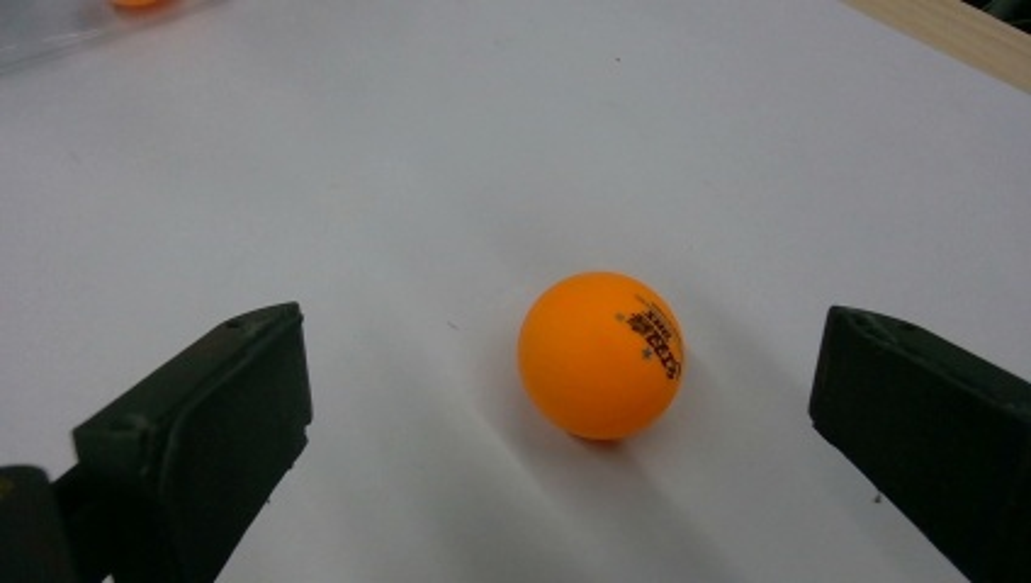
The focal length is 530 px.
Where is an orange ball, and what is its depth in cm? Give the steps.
Pixel: (604, 348)
Edge pixels: (519, 355), (684, 355)
Size in the image = 684 - 519 = 165 px
True size ≈ 3.7 cm
Depth = focal length · true size / size in the image = 530 · 3.7 / 165 = 11.9 cm
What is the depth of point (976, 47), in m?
0.257
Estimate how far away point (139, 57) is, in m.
0.206
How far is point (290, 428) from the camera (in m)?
0.078
